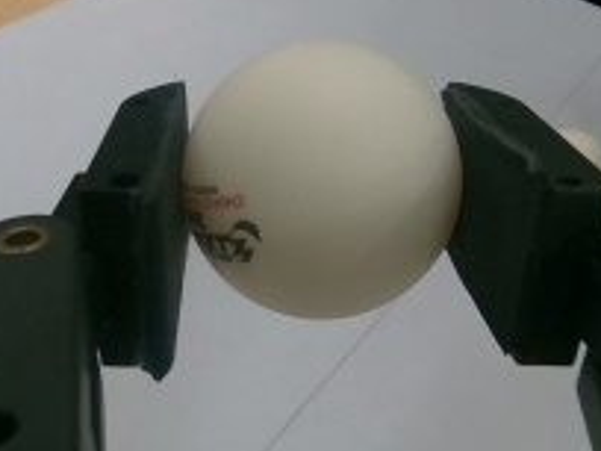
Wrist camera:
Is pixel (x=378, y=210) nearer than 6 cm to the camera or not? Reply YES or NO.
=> NO.
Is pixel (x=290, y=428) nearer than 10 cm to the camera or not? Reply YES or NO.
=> NO.
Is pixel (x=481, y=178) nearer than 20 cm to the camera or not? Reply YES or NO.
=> YES.
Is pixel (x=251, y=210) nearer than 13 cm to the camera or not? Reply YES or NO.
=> YES.
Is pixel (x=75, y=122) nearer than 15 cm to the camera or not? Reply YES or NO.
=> NO.
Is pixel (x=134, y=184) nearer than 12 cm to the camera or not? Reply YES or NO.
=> YES.
